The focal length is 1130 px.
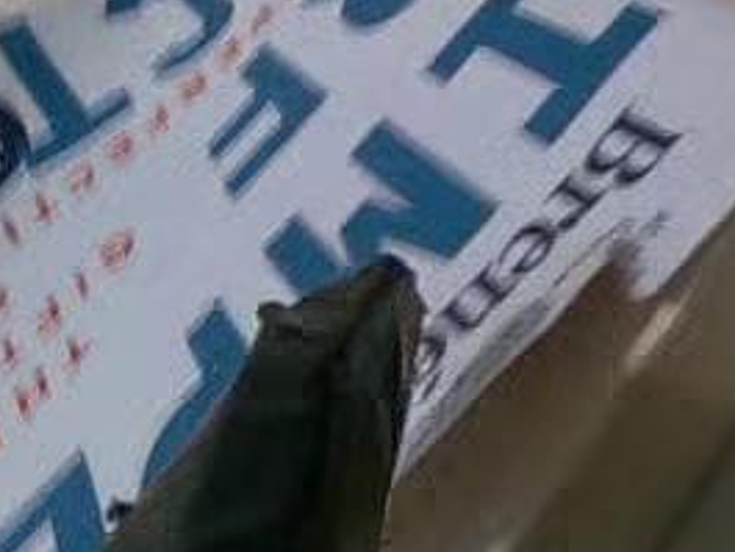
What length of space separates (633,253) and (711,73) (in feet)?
0.083

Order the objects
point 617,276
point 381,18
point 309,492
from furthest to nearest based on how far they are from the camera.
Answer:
point 381,18 → point 617,276 → point 309,492

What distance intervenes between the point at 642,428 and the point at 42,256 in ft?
0.451

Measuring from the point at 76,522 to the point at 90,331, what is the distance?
0.041 meters

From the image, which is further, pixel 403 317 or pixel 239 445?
pixel 403 317

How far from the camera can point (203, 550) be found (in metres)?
0.073

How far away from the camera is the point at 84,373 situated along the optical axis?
192 mm

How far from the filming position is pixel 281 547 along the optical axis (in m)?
0.073

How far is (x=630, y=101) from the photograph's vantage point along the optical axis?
140 millimetres

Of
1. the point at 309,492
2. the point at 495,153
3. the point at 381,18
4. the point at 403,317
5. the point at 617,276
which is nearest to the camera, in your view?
the point at 309,492

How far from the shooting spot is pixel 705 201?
0.121 metres

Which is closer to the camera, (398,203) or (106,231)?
(398,203)

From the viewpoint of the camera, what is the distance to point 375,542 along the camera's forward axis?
0.092 meters

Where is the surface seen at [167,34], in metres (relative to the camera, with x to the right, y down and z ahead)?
(-0.043, -0.053, 0.253)

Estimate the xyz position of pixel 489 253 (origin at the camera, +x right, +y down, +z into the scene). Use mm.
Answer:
(16, -3, 145)

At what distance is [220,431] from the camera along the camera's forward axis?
0.082 meters

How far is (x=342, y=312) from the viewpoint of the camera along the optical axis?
0.320ft

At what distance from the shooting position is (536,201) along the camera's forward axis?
143 mm

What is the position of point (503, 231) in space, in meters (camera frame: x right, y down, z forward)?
(0.018, -0.006, 0.146)

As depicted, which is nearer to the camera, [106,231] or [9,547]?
[9,547]

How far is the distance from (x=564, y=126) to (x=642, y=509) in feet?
0.167

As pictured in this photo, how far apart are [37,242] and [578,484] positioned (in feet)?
0.456
